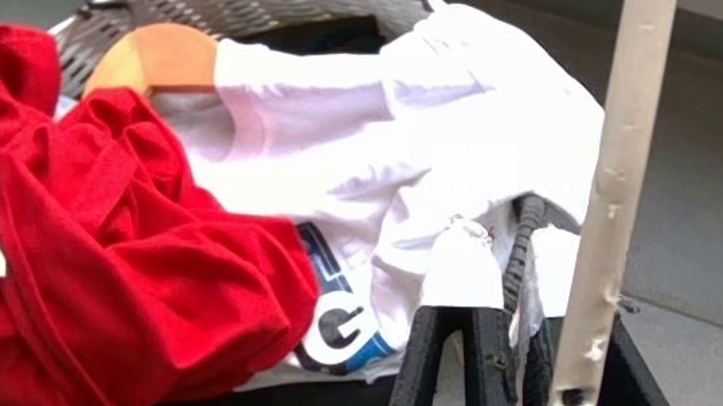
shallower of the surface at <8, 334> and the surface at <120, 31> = The surface at <8, 334>
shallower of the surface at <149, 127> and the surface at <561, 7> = The surface at <149, 127>
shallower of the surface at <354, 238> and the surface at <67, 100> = The surface at <354, 238>
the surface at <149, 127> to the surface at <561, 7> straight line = 460 millimetres
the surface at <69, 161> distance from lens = 465 millimetres
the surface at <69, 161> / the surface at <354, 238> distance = 154 millimetres
